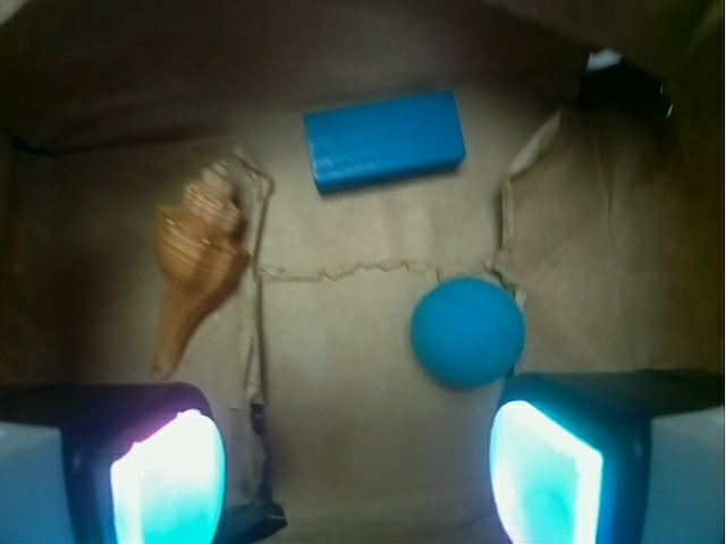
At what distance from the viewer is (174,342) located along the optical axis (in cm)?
14.4

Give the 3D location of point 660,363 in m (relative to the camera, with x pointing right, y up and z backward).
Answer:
(0.132, -0.036, -0.145)

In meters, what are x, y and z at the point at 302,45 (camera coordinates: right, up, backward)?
(-0.016, 0.089, -0.139)

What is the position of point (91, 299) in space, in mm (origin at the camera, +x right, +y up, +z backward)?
(-104, -9, -149)

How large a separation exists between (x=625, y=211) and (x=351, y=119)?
0.121m

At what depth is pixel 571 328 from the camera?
0.153 meters

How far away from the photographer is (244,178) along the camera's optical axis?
153 millimetres

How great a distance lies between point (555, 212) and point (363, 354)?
0.328ft

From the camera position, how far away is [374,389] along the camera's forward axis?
0.151 metres

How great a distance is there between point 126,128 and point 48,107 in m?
0.029

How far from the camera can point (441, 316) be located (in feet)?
0.423

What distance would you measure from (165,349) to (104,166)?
0.266 ft

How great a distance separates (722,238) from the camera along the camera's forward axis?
0.117 metres

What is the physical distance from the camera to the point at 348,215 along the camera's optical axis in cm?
15.6

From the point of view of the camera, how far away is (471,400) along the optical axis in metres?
0.151

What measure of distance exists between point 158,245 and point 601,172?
17.9 cm

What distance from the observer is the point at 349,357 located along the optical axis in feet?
0.499
